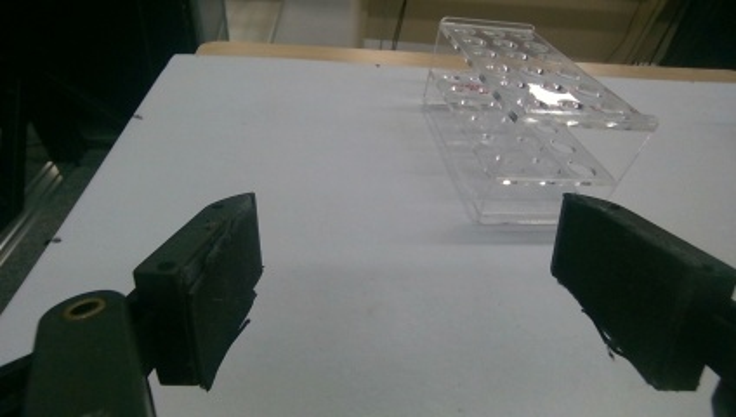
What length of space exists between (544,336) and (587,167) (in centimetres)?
9.8

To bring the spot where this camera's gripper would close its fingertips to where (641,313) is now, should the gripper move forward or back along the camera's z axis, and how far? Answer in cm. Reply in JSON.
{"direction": "back", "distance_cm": 3.6}

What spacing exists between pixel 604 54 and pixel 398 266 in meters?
1.814

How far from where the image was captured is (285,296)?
177 millimetres

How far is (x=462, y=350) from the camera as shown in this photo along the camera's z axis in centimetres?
16.6

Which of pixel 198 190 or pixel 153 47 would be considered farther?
pixel 153 47

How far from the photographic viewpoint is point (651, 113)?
0.382 meters

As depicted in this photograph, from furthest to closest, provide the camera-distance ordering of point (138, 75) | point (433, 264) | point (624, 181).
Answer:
point (138, 75), point (624, 181), point (433, 264)

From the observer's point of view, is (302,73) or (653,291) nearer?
(653,291)

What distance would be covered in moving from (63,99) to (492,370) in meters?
1.398

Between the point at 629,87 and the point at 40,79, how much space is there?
1.369m

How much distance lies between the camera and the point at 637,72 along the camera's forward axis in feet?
1.754

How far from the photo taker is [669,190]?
279 millimetres

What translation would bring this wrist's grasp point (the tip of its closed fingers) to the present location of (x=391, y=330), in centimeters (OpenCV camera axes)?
(0.1, 5.3, 5.8)

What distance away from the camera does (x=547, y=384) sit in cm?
15.8

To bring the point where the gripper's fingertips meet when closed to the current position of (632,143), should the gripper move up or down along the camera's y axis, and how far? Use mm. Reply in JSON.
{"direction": "up", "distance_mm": 37}

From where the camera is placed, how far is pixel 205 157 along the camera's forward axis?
0.250m

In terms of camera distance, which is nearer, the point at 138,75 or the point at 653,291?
the point at 653,291

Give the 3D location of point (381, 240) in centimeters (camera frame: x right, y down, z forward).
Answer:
(0.7, 1.8, 21.0)

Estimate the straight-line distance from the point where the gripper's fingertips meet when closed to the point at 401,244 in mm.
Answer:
101

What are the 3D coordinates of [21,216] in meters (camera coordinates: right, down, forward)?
(-0.955, 0.021, 1.031)

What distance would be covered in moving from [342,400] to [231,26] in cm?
273.0

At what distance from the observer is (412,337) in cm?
16.8

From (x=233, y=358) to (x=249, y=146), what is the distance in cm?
15.6

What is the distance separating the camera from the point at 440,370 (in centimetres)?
15.7

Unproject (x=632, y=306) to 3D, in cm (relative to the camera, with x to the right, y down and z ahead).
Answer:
(5.5, 2.0, 7.8)

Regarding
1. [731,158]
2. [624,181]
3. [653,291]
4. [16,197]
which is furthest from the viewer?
[16,197]
